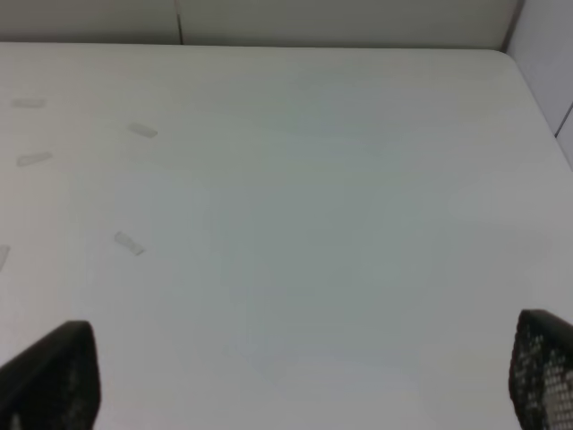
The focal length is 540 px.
Find the depth of the spot at (51, 120).
Approx. 56.0 centimetres

Estimate the camera's range to the spot at (370, 225).
Approx. 49.4 centimetres

What is the distance between the camera and the spot at (542, 46)?
Approx. 62.2 centimetres

Compute the depth difference, the spot at (192, 44) minus the spot at (258, 382).
Approx. 29.1 centimetres

farther from camera: the spot at (64, 275) than the spot at (557, 379)?
Yes

distance from the spot at (370, 225) to the spot at (192, 44)?
Approx. 34.8 centimetres

